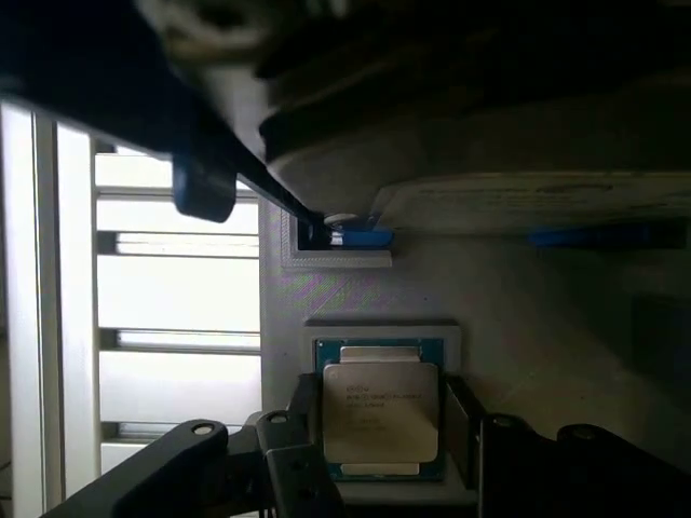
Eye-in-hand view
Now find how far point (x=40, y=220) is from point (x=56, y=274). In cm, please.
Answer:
2.3 cm
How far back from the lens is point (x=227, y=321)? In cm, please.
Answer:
17.2 cm
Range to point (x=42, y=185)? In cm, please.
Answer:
17.0 cm
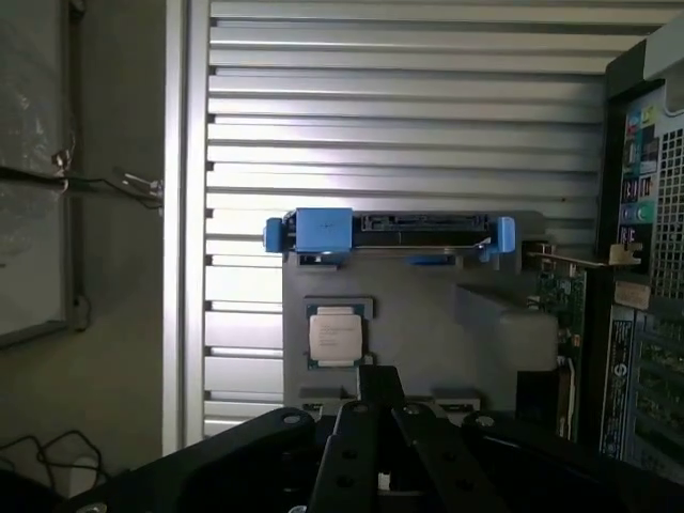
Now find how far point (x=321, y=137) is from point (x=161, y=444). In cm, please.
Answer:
117.3 cm
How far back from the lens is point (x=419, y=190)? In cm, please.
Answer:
35.4 cm
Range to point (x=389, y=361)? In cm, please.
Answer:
35.1 cm
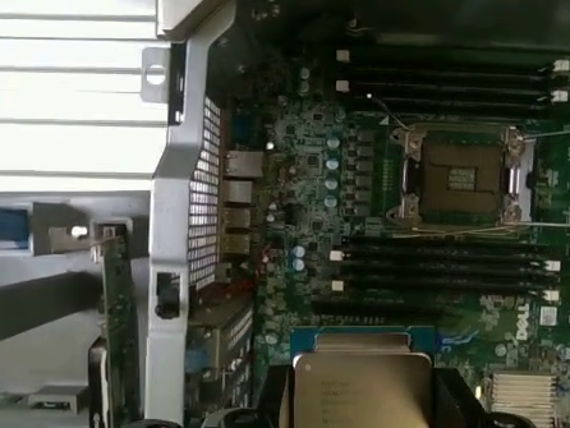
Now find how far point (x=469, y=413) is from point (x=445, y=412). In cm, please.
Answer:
1.4 cm
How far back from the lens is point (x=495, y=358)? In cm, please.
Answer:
34.8 cm
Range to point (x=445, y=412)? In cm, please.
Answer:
12.2 cm
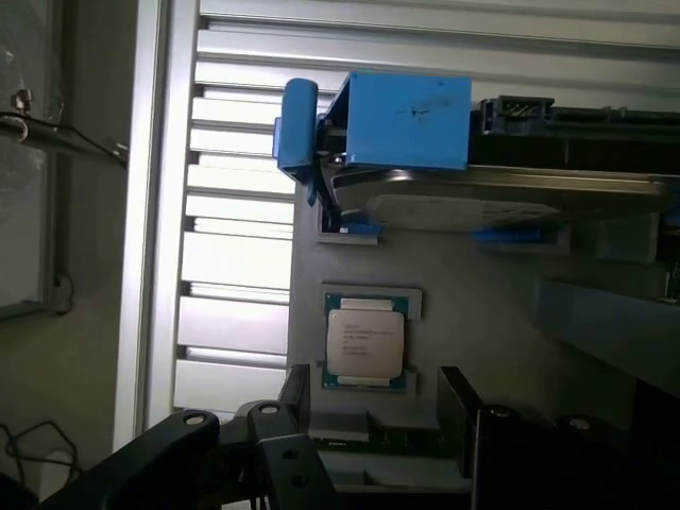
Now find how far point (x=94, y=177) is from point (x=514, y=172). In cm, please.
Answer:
120.3 cm
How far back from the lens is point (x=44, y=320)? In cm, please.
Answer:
110.4 cm
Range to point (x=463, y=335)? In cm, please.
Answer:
24.2 cm
